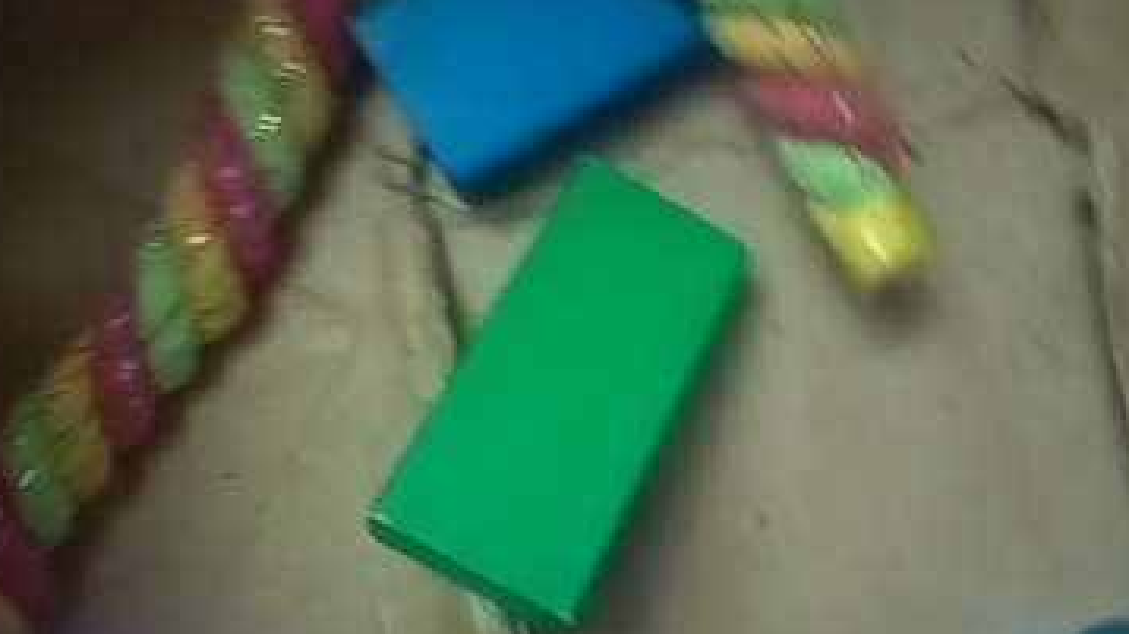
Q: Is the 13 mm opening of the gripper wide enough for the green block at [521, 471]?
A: no
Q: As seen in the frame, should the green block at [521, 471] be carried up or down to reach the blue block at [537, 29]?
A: up
